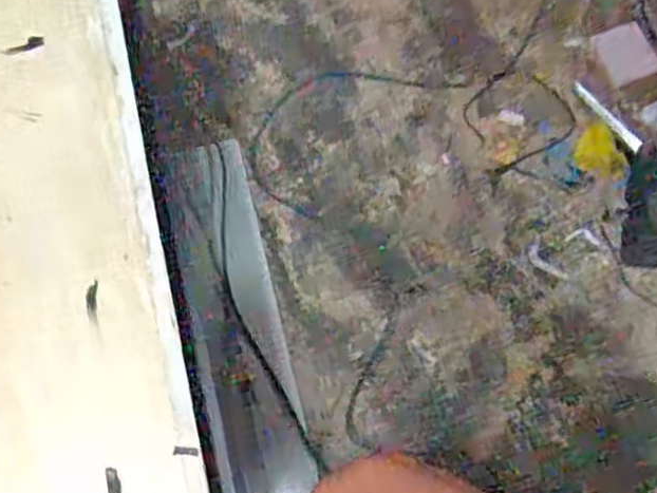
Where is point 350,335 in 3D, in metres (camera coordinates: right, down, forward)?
(0.041, 0.169, 1.377)

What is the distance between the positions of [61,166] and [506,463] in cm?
96.0

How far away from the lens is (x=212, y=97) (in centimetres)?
144.9

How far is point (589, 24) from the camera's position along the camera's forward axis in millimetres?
1566

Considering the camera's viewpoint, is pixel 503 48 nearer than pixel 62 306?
No

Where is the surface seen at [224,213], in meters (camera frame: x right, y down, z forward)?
(-0.202, -0.063, 1.400)

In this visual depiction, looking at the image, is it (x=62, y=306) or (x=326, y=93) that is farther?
(x=326, y=93)

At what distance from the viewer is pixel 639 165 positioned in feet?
4.630

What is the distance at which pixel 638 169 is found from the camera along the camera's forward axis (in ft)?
4.623

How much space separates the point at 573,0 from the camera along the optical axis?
1.584 meters

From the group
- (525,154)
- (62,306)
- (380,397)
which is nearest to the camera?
(62,306)

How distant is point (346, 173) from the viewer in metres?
1.531

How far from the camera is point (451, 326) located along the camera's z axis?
4.624ft

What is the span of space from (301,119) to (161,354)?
3.151 feet

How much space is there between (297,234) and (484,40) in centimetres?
59.8

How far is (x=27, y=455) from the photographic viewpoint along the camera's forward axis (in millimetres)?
639

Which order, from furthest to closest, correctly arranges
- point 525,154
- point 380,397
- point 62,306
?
point 525,154 → point 380,397 → point 62,306

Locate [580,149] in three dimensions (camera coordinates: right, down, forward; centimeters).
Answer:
(49.9, -19.3, 146.7)

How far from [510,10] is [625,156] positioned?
1.355ft

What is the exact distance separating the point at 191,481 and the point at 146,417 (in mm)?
72

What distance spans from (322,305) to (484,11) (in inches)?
29.18

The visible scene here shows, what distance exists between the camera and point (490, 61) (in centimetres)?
156.0
